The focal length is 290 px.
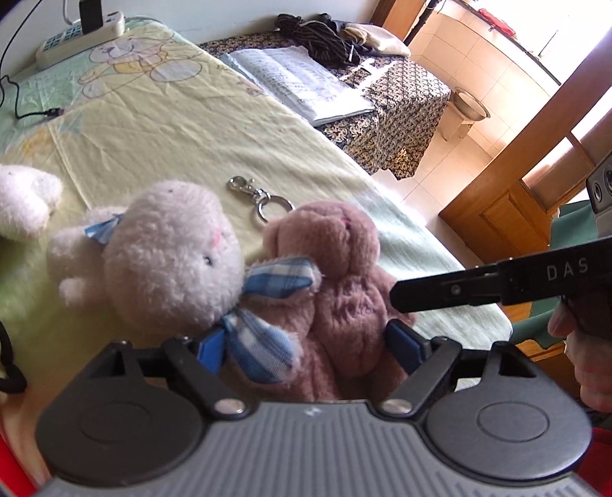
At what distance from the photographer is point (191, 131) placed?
224mm

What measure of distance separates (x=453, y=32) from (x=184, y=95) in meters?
2.32

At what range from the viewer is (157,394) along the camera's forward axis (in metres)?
0.06

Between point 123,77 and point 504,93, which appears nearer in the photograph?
point 123,77

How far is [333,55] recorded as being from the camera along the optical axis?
0.58 metres

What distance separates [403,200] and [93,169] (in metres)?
1.35

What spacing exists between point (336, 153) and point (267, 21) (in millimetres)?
665

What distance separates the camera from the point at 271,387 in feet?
0.36

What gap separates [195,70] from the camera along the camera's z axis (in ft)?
0.88

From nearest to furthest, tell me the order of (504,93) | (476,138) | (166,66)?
(166,66), (504,93), (476,138)

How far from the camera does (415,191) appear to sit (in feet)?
4.65

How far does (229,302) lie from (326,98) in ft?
1.63

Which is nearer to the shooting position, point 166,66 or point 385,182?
point 166,66

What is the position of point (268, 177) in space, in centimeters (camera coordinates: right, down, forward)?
(-3.8, -6.2, 22.4)

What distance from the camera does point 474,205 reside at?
122.4 cm

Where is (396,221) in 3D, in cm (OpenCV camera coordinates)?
(7.1, -2.9, 24.1)

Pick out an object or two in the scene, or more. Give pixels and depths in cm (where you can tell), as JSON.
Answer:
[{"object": "bear", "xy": [344, 290], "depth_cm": 14.5}, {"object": "power strip", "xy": [80, 34]}, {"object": "bunny", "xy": [168, 260], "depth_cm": 10.0}, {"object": "notebook", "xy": [301, 84], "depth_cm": 49.3}, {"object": "yellow blanket", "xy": [160, 126], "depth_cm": 21.8}, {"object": "metal keyring clasp", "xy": [264, 199]}]

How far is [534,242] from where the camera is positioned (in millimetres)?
1067
